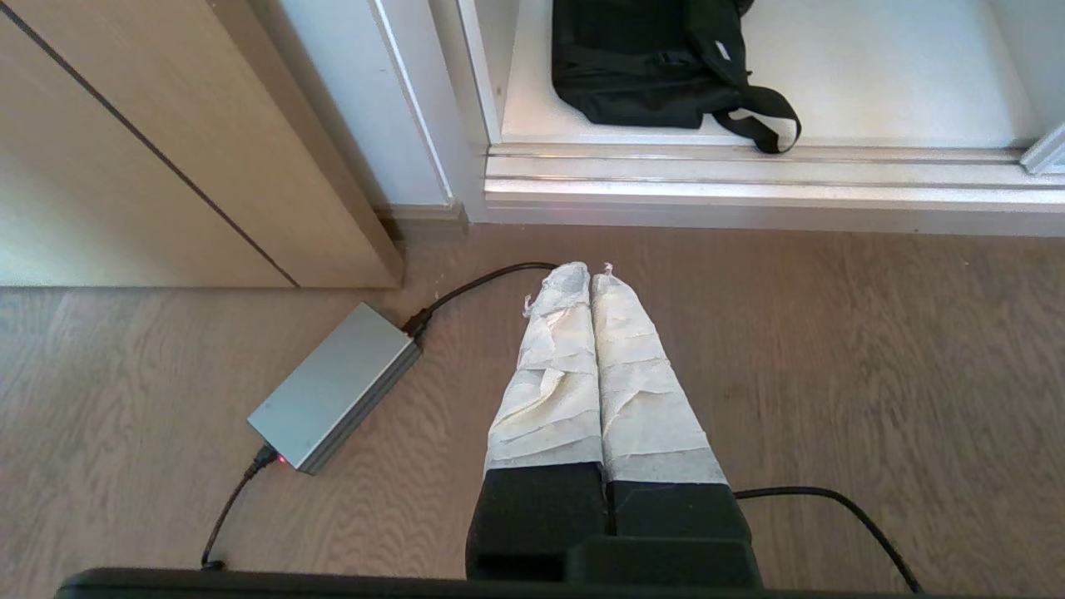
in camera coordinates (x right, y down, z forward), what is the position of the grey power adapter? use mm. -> (-266, 107, 714)
